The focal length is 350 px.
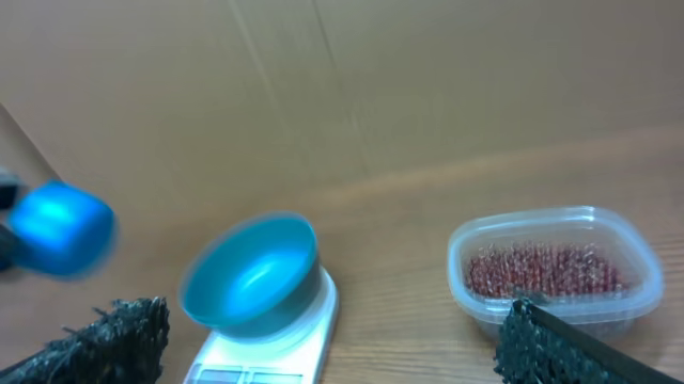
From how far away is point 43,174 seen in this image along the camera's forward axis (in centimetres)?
90.5

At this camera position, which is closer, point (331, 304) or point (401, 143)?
point (331, 304)

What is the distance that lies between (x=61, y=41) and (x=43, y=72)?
10.3cm

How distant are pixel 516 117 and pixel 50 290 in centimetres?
99.5

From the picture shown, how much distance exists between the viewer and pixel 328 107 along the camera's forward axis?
642mm

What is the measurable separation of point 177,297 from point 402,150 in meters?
0.469

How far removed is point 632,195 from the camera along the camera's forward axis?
431mm

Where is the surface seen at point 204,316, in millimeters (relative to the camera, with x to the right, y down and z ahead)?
(-152, 142, 389)

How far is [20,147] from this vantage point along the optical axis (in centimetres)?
87.0

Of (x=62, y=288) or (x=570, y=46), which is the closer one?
(x=570, y=46)

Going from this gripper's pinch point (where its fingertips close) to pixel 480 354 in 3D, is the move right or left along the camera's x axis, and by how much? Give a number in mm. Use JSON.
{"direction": "right", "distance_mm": 136}

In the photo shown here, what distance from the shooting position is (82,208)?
13.25 inches

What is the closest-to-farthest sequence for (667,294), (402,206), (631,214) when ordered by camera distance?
(667,294) → (631,214) → (402,206)

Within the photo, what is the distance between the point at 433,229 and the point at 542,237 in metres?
0.164

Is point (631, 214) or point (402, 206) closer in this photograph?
point (631, 214)

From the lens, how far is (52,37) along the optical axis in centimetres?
68.9

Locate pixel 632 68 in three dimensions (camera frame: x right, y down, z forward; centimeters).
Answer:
(43.2, -18.0, 50.7)

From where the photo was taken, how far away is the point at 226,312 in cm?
42.9

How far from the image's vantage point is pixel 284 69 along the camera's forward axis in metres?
0.623

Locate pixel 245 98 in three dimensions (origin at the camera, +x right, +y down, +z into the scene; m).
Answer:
(-0.182, -0.178, 0.670)

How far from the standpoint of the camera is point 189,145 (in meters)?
0.759

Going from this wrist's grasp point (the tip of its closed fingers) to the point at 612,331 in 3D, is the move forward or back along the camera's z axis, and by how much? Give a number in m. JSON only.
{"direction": "forward", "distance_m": 0.190}

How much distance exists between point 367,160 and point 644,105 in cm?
45.0

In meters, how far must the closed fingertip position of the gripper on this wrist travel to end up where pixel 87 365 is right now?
0.056

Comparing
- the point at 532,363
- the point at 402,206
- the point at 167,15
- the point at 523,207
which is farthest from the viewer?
the point at 167,15

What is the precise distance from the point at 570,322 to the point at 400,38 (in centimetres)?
45.7

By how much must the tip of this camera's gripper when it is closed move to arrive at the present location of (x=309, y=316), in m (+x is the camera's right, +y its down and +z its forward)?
(-0.033, 0.107, 0.294)
